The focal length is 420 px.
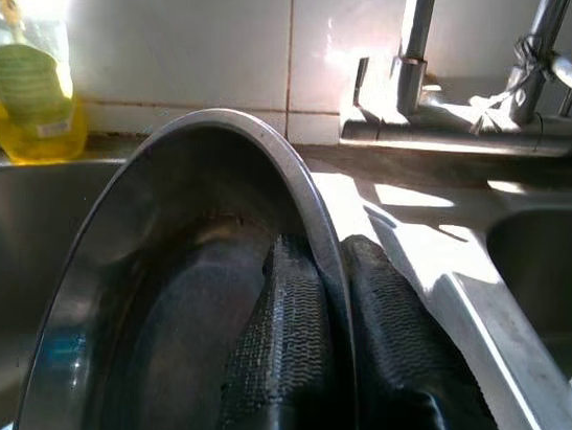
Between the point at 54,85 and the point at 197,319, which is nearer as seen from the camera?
the point at 197,319

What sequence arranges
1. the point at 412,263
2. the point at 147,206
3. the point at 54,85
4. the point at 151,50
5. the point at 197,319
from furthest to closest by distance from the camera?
the point at 151,50, the point at 54,85, the point at 412,263, the point at 147,206, the point at 197,319

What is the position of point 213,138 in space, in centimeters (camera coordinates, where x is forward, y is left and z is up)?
(14.6, 2.5, 2.6)

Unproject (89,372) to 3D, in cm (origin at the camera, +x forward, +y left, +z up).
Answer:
(19.8, 9.1, -7.3)

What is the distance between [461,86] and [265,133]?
0.332 meters

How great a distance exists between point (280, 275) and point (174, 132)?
0.099 metres

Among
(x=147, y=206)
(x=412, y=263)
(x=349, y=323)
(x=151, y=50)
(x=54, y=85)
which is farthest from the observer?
(x=151, y=50)

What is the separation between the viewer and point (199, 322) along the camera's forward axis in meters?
0.169

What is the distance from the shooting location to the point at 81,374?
0.648 feet

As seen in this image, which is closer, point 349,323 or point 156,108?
point 349,323

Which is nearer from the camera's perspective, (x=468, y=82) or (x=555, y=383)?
(x=555, y=383)

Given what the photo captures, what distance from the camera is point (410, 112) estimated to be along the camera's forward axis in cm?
28.8

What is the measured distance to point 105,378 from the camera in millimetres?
198

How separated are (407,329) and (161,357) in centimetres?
14.4

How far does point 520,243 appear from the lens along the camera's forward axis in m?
0.334

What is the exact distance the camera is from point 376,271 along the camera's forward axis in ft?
0.256

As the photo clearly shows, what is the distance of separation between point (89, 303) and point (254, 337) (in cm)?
16.6

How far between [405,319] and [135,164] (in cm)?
14.6

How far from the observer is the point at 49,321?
199 millimetres

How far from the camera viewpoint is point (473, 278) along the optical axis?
9.90 inches

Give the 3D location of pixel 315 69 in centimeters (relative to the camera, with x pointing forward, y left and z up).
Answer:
(38.3, -2.7, 13.2)

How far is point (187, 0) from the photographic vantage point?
1.172 ft

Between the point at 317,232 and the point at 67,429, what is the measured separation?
17.2cm
